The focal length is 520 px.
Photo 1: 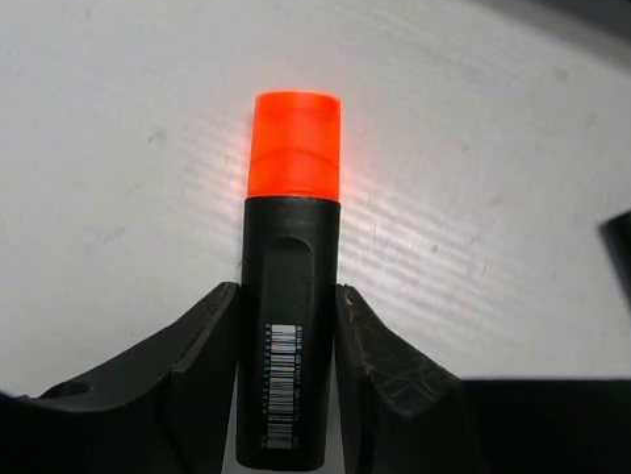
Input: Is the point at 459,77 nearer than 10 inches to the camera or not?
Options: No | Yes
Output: Yes
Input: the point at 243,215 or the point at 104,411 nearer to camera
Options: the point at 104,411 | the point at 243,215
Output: the point at 104,411
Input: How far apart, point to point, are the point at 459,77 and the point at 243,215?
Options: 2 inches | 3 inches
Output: 3 inches
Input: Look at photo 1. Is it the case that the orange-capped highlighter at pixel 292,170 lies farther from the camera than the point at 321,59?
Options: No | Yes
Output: No
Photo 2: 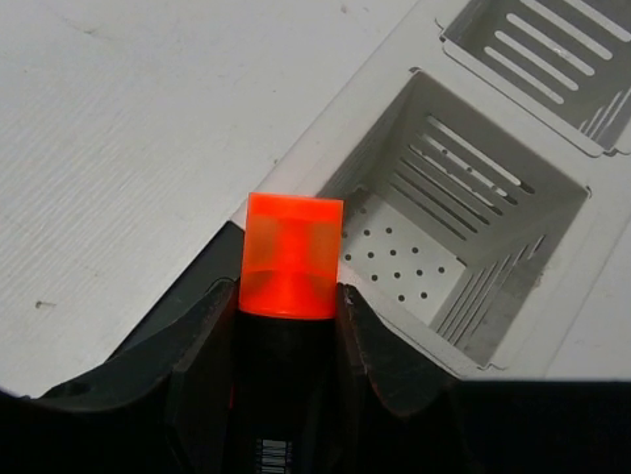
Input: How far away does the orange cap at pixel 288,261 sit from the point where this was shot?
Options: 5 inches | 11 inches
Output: 5 inches
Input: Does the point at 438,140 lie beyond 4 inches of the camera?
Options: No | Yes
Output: Yes
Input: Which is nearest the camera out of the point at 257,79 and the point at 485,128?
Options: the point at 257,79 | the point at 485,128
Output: the point at 485,128
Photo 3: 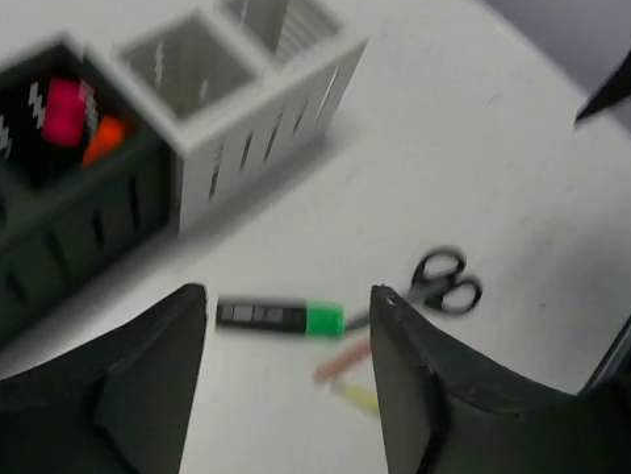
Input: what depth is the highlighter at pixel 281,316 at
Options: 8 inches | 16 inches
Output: 16 inches
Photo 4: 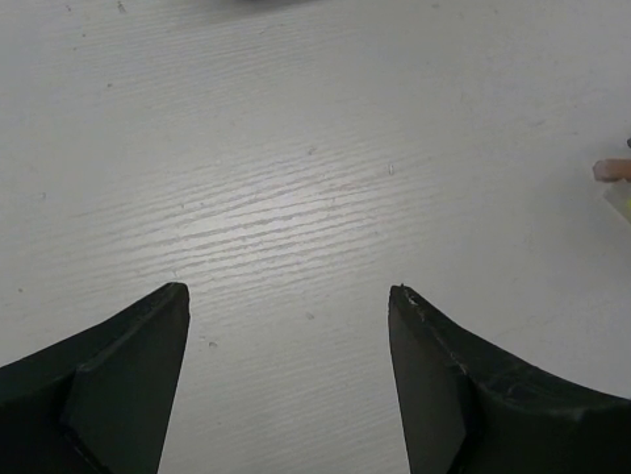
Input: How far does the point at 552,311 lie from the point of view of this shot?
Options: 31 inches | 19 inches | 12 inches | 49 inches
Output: 12 inches
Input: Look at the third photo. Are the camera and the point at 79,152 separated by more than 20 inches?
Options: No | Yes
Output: No
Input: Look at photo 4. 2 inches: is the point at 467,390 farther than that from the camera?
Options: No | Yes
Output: Yes
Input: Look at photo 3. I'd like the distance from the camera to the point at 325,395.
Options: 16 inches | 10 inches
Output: 16 inches
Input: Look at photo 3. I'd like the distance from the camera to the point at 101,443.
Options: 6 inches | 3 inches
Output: 3 inches
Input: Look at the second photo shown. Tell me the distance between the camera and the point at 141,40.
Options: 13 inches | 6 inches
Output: 13 inches
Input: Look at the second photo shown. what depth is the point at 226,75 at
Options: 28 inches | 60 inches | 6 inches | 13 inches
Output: 13 inches
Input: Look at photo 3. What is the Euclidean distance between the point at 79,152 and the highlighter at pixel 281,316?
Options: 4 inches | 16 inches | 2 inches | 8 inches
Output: 8 inches
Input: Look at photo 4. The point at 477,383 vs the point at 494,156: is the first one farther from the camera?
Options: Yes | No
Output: No
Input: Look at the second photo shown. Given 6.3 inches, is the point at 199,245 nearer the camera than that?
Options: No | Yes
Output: No
